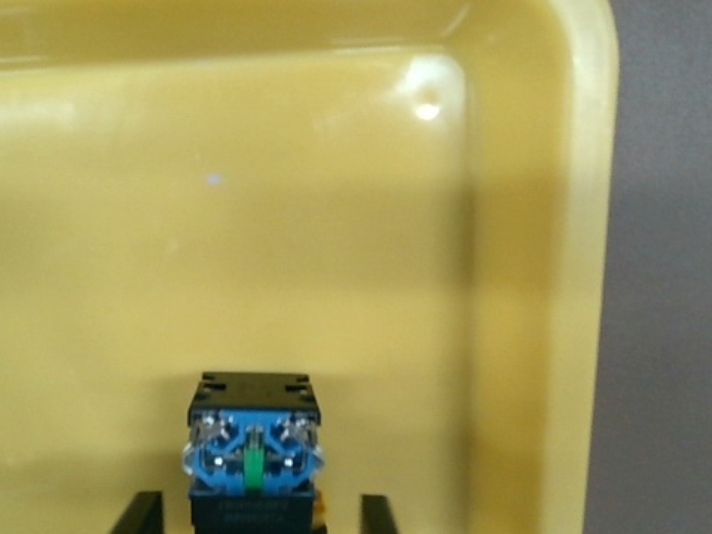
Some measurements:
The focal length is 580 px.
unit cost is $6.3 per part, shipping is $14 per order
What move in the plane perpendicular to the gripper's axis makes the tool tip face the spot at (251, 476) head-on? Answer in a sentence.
Getting the TCP in line with the spot at (251, 476) takes 0.3 centimeters to the left and 1.8 centimeters up.

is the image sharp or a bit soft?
a bit soft and blurry

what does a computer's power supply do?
It converts mains AC into the low-voltage DC that the components need.

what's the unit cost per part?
$6.3 per part

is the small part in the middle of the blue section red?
No, the small part in the middle of the blue section is green.

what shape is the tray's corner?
rounded

